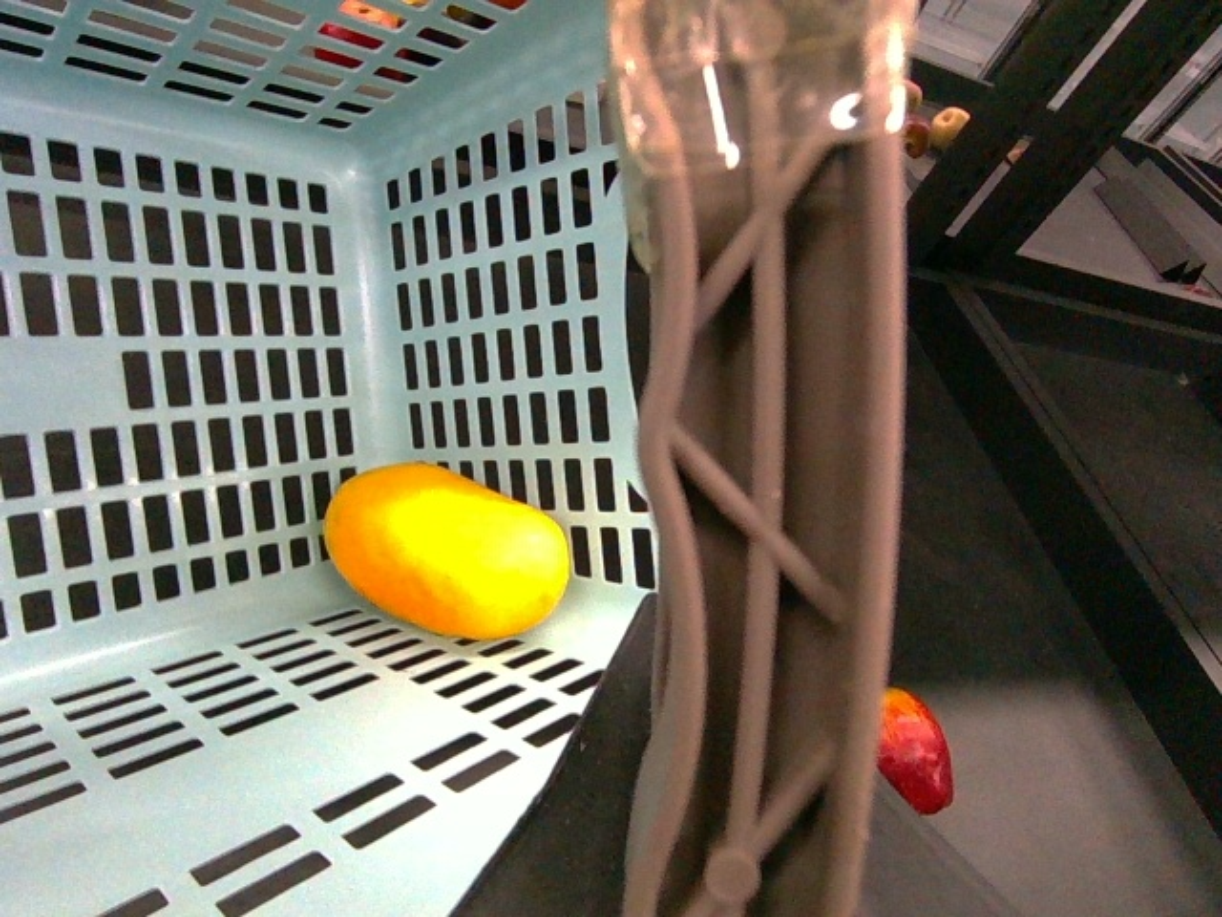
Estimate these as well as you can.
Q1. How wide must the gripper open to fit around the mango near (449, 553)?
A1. Around 5.9cm

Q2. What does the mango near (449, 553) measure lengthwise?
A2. Around 10.0cm

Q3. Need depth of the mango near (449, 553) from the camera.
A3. Around 28.2cm

